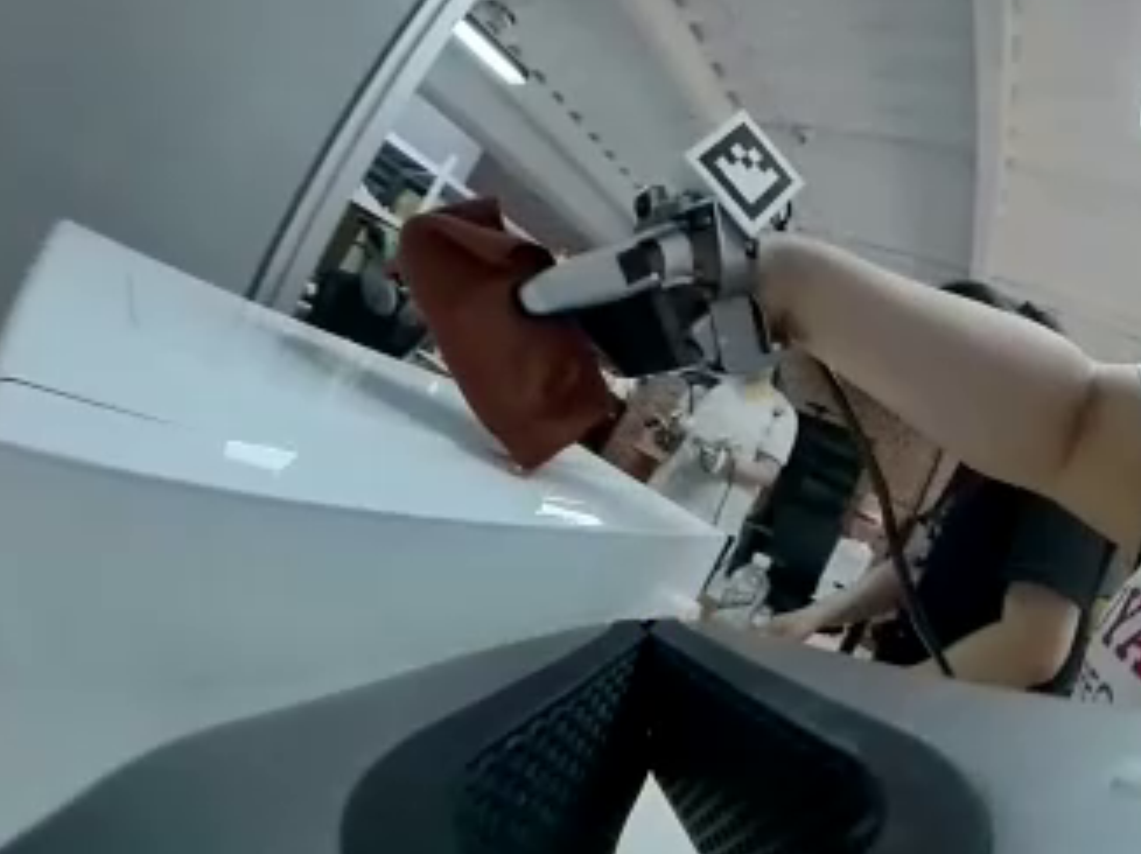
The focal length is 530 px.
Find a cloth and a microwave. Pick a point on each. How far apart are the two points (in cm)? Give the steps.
Cloth: at (498, 330), depth ≈ 29.2 cm
Microwave: at (218, 544), depth ≈ 11.4 cm
Offset across the image ≈ 7.7 cm
Depth offset = 29.2 - 11.4 = 17.8 cm
Total distance = sqrt(offset across the image^2 + depth offset^2) = sqrt(7.7^2 + 17.8^2) = 19.4 cm
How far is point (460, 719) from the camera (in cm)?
6.8
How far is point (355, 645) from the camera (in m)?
0.162
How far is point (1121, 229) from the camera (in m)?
2.022
